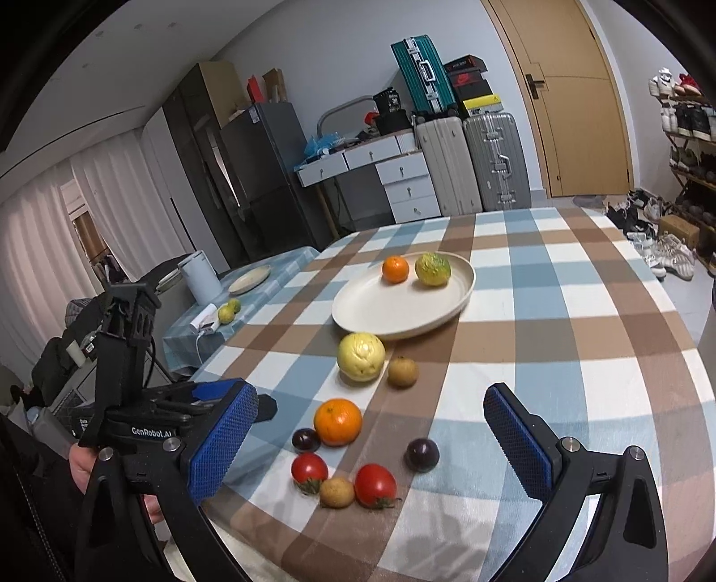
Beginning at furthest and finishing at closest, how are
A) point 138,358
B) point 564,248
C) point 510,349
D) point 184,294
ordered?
point 184,294, point 564,248, point 510,349, point 138,358

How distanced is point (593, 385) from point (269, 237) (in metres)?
2.68

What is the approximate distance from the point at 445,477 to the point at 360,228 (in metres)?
2.49

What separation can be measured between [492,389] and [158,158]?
12.977 ft

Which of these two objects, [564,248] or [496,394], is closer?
[496,394]

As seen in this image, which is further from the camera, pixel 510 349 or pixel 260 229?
pixel 260 229

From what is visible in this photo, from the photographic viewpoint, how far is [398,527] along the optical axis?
5.72 inches

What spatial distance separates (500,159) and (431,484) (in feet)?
6.09

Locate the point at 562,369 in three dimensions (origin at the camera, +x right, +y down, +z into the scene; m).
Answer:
(0.174, 0.054, 0.201)

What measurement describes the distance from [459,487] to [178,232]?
3.95 metres

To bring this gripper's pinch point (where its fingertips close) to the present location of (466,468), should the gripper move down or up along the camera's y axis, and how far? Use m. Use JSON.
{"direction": "down", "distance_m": 0.079}

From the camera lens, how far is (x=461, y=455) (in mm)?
179

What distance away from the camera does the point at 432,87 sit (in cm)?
133.1

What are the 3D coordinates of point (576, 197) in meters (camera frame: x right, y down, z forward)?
(1.787, -0.974, 1.736)

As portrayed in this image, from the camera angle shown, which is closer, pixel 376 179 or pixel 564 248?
pixel 564 248

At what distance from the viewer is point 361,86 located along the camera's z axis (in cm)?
178.0

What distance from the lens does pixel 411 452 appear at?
0.582ft

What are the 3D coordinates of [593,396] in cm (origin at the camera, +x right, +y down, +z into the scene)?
(18.6, 7.2, 16.4)

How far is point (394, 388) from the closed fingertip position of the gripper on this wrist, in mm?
139

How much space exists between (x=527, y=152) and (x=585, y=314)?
225.9 centimetres

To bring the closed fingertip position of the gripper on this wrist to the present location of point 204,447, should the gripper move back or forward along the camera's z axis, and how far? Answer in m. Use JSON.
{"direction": "back", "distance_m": 0.063}

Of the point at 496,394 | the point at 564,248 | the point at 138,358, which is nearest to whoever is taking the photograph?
the point at 496,394

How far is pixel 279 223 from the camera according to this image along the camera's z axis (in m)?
2.31

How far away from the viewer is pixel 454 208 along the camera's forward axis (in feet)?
5.88

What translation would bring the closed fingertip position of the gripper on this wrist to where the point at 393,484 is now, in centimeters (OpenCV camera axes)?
(1.5, 8.4, 3.3)

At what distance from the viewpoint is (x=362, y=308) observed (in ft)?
1.32

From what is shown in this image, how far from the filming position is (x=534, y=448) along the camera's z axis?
0.07 meters
